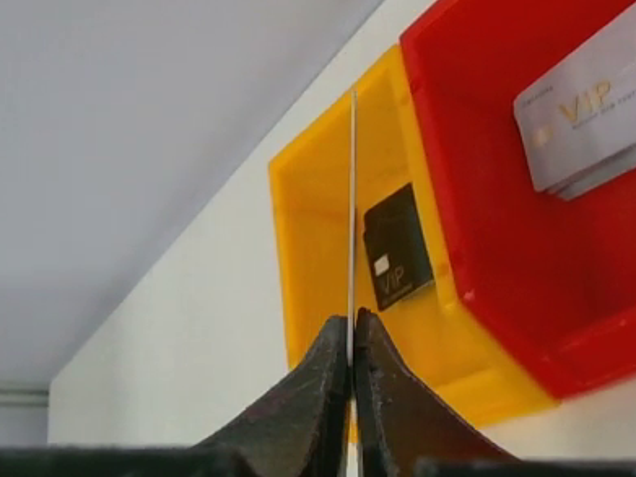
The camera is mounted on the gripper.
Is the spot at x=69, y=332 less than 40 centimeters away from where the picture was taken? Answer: No
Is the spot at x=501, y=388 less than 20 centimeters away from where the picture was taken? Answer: No
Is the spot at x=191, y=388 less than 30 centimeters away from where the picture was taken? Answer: No
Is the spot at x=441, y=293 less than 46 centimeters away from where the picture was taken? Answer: Yes
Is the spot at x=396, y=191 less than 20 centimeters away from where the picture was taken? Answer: No
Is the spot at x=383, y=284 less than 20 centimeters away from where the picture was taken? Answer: No
